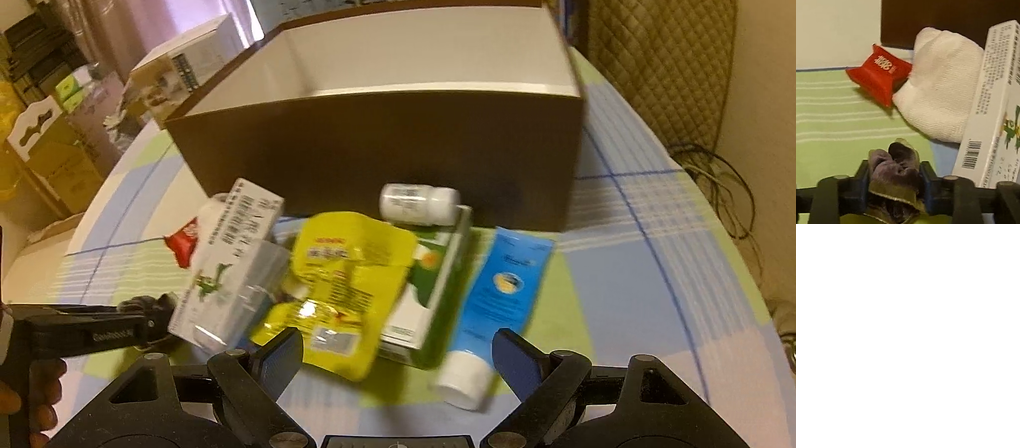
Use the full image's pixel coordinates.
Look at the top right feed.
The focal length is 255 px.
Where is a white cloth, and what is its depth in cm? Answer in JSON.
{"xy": [942, 89], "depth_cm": 18.4}
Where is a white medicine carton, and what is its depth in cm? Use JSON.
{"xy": [999, 106], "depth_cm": 14.7}
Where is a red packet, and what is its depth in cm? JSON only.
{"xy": [881, 73], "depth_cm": 20.0}
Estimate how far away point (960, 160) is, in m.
0.152
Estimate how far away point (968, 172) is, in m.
0.143
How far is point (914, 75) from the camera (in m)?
0.197
